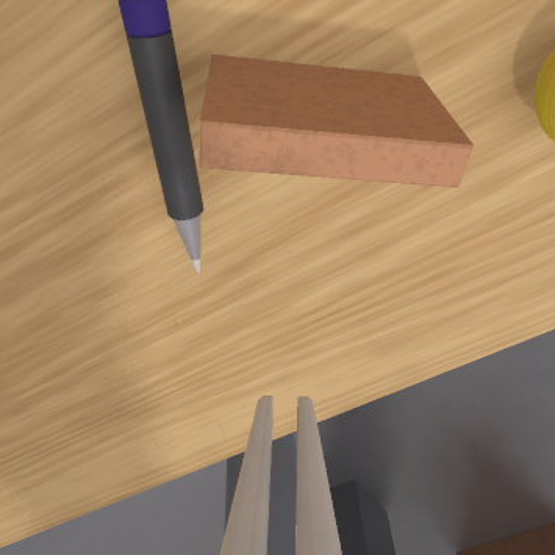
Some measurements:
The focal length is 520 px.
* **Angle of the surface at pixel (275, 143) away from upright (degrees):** 90
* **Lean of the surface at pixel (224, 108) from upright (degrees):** 0
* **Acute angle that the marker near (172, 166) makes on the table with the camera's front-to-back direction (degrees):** 1
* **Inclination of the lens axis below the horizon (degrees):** 51
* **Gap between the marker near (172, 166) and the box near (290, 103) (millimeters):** 9
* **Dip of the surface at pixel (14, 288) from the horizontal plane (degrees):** 0
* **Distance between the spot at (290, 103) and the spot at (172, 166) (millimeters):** 57
